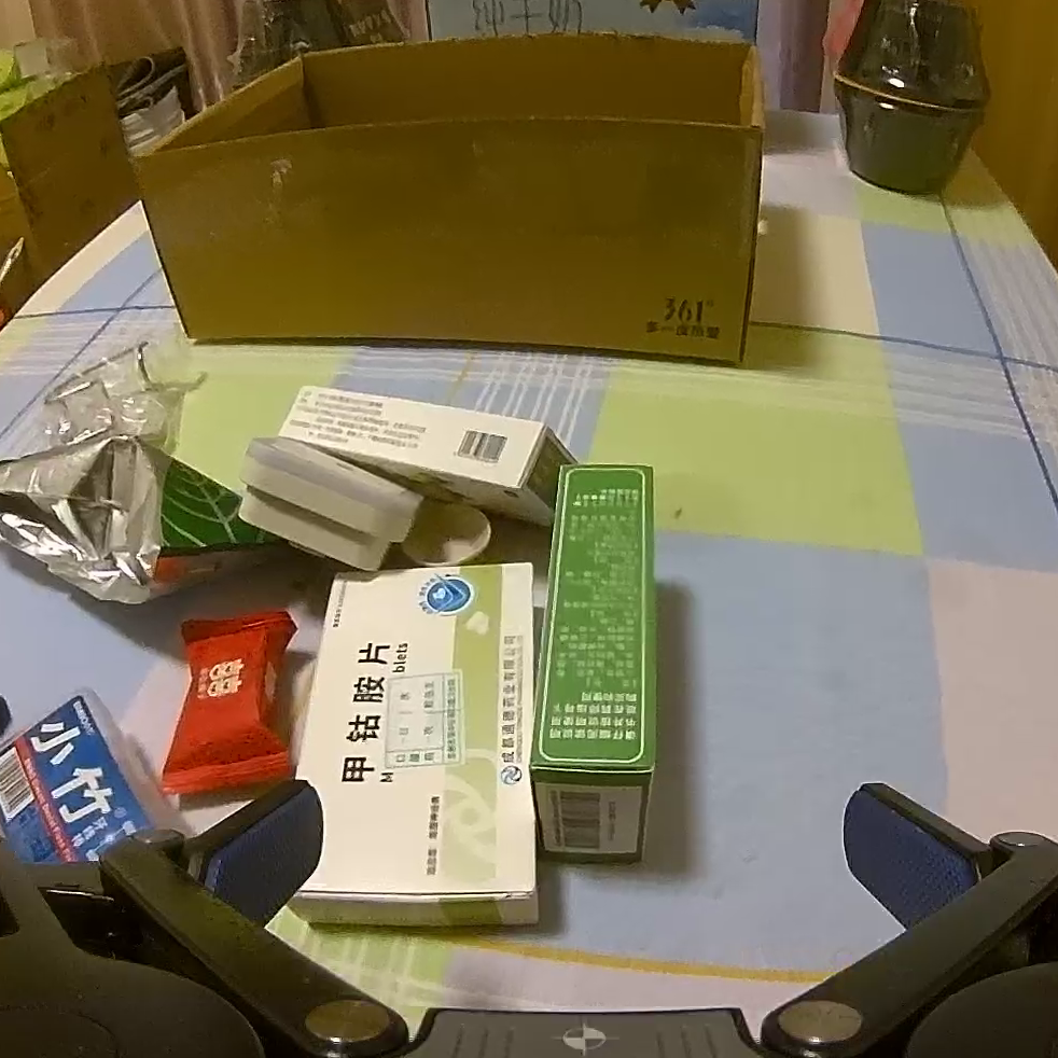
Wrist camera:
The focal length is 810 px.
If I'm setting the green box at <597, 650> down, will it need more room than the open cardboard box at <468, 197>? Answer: no
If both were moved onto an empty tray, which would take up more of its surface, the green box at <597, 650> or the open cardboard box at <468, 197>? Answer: the open cardboard box
